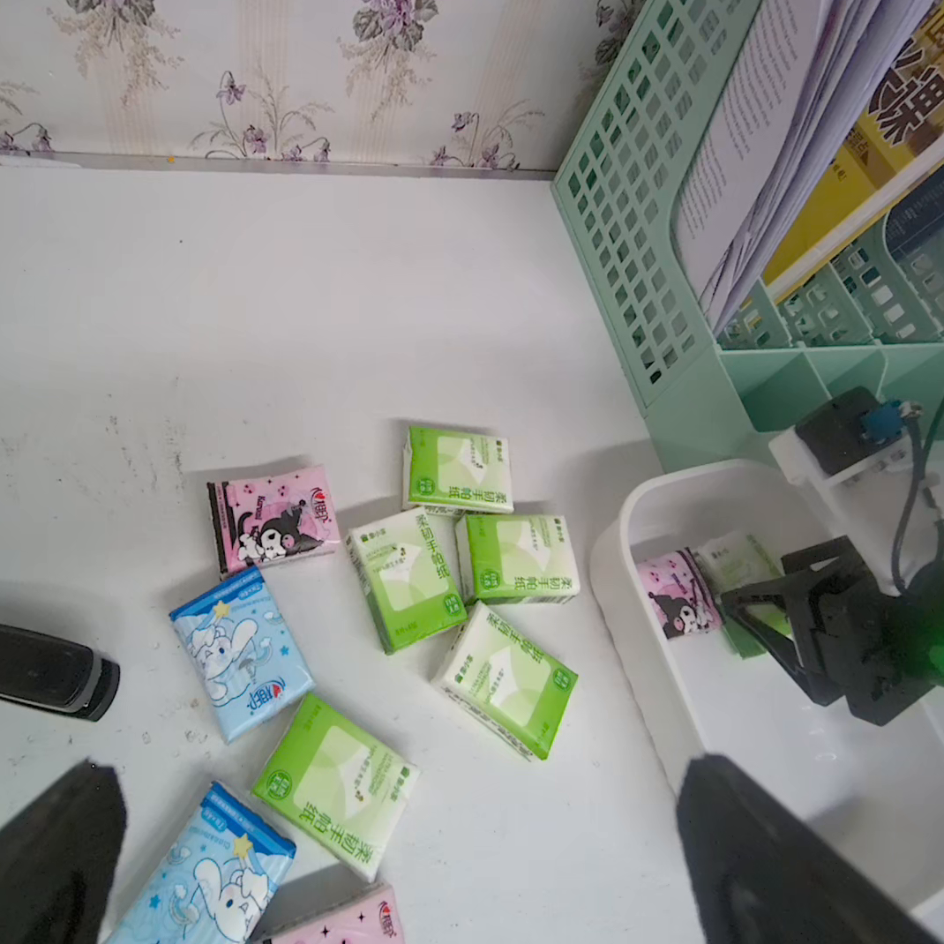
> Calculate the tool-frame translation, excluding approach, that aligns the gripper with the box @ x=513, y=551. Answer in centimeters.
right 7.1 centimeters, down 14.3 centimeters
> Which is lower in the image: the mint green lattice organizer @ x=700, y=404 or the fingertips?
the fingertips
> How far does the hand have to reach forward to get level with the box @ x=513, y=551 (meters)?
~0.256 meters
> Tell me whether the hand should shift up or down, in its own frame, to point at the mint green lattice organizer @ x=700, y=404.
down
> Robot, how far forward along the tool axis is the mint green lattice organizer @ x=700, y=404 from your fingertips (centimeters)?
~34.7 centimeters
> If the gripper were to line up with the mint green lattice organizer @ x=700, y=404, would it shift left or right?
right
